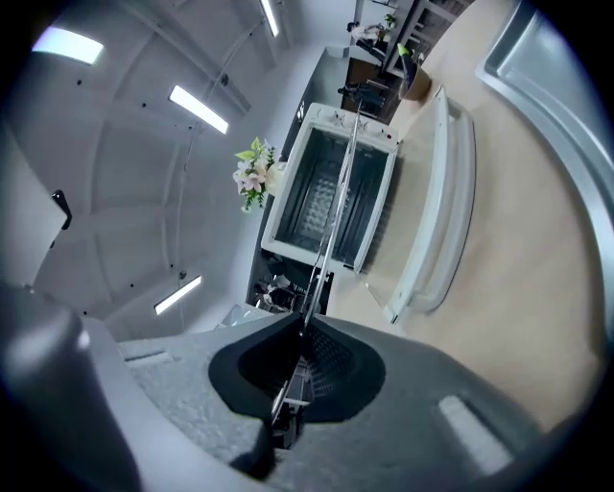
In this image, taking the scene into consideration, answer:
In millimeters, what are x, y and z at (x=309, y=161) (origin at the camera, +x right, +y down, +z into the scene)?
(13, -221, 366)

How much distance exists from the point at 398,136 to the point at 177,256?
3886mm

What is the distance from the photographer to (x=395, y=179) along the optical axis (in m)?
0.33

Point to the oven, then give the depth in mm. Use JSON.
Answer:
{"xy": [331, 187], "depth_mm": 375}

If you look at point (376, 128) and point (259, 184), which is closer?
point (376, 128)

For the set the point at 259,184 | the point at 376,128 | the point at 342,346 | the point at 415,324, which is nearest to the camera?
the point at 342,346

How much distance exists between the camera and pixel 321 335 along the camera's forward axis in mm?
82

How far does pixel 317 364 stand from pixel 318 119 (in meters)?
0.48

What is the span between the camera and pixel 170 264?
2.42 m

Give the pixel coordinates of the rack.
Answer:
[331, 208]

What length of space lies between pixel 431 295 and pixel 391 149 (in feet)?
1.18

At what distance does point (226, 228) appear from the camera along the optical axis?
3.50 meters

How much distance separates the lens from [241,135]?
2959 millimetres

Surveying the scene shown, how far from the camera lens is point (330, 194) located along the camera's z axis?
0.38 meters

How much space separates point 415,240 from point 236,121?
429.6 centimetres

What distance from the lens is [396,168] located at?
0.33 m

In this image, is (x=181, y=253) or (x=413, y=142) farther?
(x=181, y=253)

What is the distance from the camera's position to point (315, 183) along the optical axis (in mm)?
376

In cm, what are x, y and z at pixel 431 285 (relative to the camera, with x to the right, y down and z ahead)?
(17.2, 5.8, 15.7)
